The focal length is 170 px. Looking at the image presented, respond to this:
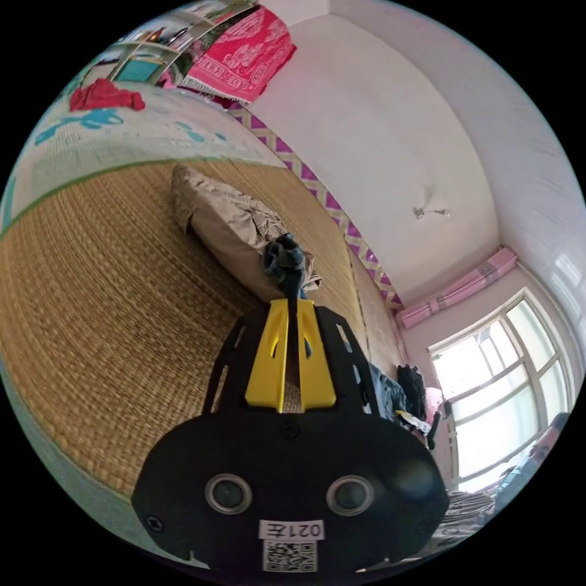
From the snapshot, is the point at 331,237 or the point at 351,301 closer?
the point at 351,301

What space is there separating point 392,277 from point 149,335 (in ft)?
9.95

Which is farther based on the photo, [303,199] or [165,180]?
[303,199]

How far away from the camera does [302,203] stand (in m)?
1.37

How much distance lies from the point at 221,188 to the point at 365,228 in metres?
2.30

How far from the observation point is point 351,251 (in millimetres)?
2151

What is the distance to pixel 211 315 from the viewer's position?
1.061 ft

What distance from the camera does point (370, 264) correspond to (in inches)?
99.13

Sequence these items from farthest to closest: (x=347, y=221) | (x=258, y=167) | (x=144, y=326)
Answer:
1. (x=347, y=221)
2. (x=258, y=167)
3. (x=144, y=326)

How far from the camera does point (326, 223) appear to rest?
1723mm

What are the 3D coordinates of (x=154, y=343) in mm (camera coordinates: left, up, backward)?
(223, -71, -215)

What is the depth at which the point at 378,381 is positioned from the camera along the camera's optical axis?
75.5cm

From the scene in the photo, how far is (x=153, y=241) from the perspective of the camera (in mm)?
277

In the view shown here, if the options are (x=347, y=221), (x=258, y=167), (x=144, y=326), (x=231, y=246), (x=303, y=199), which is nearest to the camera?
(x=144, y=326)

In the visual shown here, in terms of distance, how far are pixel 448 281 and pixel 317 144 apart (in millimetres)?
3016

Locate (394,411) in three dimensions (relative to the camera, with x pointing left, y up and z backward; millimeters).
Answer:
(-575, -653, -771)

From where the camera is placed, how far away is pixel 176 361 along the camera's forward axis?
23.2 centimetres

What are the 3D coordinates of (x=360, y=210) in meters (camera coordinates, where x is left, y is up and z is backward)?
(-0.910, 1.211, -2.099)

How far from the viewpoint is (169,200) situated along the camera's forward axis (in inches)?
13.42

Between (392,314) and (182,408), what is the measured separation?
124.94 inches

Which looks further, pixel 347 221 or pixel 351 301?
pixel 347 221

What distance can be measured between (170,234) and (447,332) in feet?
10.57

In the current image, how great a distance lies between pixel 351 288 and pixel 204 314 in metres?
1.11
